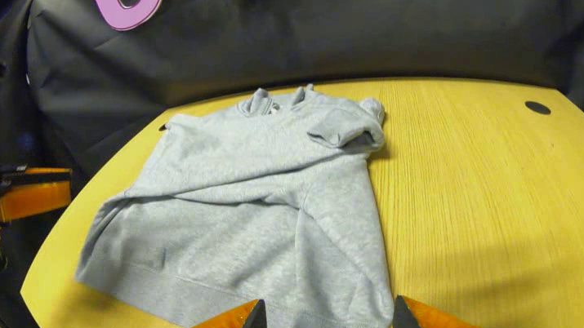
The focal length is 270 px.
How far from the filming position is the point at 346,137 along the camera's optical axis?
0.873 feet

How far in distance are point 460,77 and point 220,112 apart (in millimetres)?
501

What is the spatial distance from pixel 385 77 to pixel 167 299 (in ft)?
1.865

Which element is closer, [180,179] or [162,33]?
[180,179]

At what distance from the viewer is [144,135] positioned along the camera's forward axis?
2.019ft

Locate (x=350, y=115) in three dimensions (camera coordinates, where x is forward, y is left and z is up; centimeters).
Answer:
(30.0, -6.8, 6.6)

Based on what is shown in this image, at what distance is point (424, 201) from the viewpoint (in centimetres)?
22.0

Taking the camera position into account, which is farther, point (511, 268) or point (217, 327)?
point (511, 268)

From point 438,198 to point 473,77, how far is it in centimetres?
42.0

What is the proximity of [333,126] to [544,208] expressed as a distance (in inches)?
10.13

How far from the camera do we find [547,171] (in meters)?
0.198

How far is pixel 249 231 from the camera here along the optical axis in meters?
0.245

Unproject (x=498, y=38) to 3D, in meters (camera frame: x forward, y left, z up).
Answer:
(0.359, -0.411, 0.326)

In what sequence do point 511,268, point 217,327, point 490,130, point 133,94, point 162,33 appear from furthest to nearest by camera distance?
point 133,94, point 162,33, point 490,130, point 511,268, point 217,327

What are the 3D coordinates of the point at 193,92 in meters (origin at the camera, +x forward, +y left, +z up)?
(0.654, 0.271, 0.224)

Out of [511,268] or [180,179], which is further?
[180,179]

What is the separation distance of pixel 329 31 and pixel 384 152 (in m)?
0.347

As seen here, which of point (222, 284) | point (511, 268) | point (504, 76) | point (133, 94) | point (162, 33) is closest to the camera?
point (511, 268)

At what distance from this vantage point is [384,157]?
0.290m

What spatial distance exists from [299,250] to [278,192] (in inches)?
2.99

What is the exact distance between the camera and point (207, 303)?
0.613 feet

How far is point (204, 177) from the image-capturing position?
307 mm

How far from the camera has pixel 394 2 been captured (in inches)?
15.49
